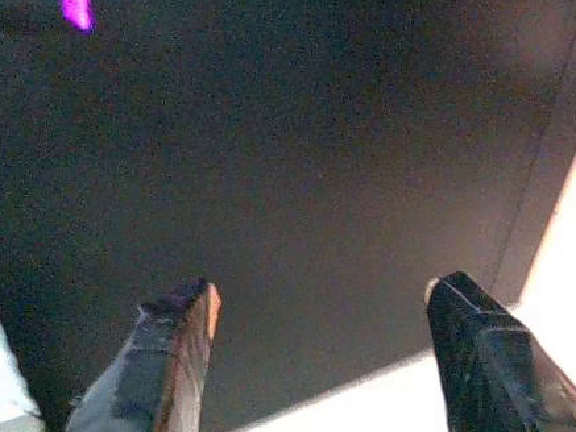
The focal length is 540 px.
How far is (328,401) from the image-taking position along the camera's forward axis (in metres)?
0.956

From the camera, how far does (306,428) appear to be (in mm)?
908

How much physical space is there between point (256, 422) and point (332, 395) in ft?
0.505

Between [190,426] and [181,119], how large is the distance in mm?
497

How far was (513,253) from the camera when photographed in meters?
1.003

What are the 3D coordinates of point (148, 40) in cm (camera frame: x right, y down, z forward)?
(-13.0, -16.3, 49.0)

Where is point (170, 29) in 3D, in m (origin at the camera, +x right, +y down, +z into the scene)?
(-0.110, -0.174, 0.495)

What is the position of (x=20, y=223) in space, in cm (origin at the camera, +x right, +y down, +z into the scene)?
(-27.4, 0.7, 52.8)

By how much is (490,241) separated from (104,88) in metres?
0.717

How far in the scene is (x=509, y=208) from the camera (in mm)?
921

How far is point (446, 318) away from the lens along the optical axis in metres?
0.093

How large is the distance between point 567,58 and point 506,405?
0.867 meters

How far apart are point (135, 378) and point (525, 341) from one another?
0.184 feet

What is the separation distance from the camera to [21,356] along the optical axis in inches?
24.25

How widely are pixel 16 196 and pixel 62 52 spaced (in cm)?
15.3

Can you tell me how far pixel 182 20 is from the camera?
496 millimetres

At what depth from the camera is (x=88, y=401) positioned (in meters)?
0.070

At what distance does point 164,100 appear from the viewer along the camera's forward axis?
53.0 centimetres
